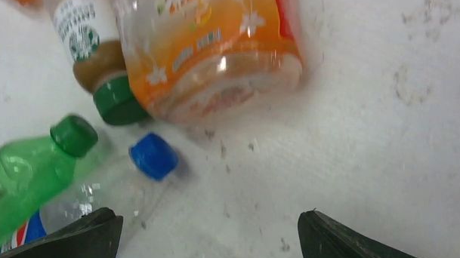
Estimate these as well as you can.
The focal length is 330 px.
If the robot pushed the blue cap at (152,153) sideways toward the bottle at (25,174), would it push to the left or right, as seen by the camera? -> Left
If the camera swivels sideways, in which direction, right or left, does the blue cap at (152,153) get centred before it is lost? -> Left
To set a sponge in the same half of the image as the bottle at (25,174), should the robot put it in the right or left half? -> Left
